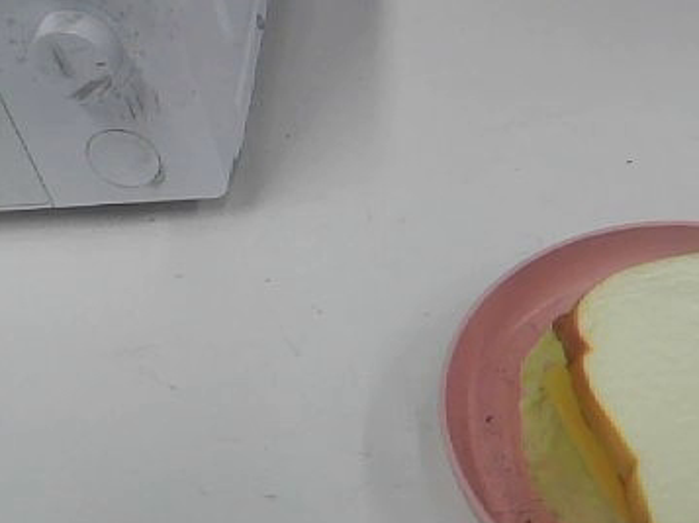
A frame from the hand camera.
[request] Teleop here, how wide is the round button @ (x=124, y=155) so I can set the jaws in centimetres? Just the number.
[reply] 3.7
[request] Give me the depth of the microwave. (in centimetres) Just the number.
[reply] 46.4
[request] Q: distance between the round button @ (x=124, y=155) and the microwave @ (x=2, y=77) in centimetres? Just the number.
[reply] 6.3
